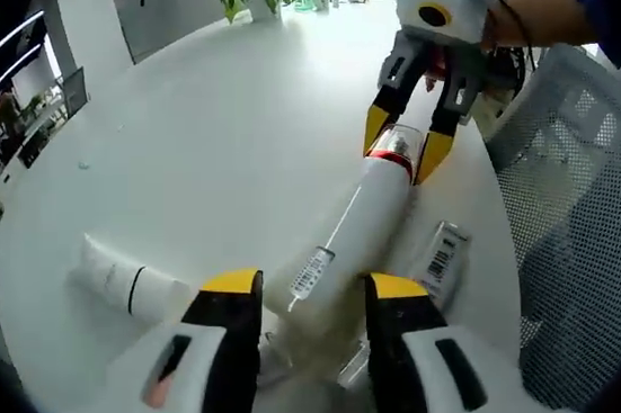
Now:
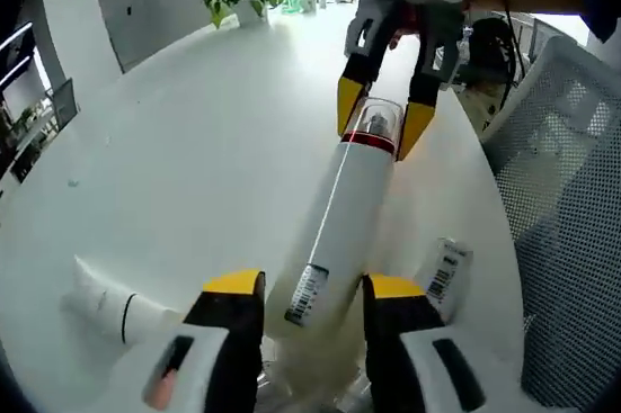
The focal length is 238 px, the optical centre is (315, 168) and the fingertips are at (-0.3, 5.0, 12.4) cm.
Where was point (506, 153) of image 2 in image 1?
[509, 152]
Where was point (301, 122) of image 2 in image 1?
[314, 122]
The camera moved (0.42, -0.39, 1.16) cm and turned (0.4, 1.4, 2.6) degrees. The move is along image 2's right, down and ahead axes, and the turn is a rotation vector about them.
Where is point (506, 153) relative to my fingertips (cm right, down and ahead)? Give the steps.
Same point in image 1: (509, 152)
Lens distortion: too large to triangulate
Depth by eye ≈ 18.1 cm
Right of the camera ≈ 19.2 cm
Down from the camera ≈ -1.5 cm
Offset = (right, down, depth) − fingertips = (19.2, -1.5, 18.1) − (-0.3, 5.0, 12.4) = (19.5, -6.5, 5.7) cm
Between the fingers? no
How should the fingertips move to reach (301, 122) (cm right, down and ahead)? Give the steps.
Same point in image 1: (314, 122)
Lens distortion: small
Corrected for the turn = (314, 122) rotated by (-0.4, -1.4, -2.6) degrees = (306, 124)
Shift in x = 306 − 301 = 5 px, too small to triangulate
Depth by eye ≈ 27.2 cm
Right of the camera = (x − centre x) × depth / focal length = (301 − 315) × 27.2 / 238 = -1.6 cm
Down from the camera = (y − centre y) × depth / focal length = (122 − 168) × 27.2 / 238 = -5.3 cm
Offset = (right, down, depth) − fingertips = (-1.6, -5.3, 27.2) − (-0.3, 5.0, 12.4) = (-1.3, -10.3, 14.8) cm
Between the fingers? no
